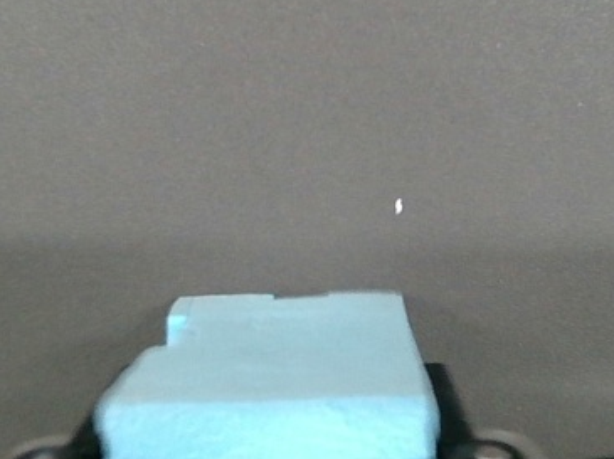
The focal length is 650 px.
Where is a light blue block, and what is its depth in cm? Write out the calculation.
Location: (271, 437)
Edges: (98, 432), (436, 432)
Apparent size = 436 - 98 = 338 px
True size ≈ 6.0 cm
Distance = focal length × true size / apparent size = 650 × 6.0 / 338 = 11.5 cm
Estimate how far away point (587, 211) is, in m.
0.165
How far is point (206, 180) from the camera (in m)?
0.164
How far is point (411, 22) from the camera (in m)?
0.161
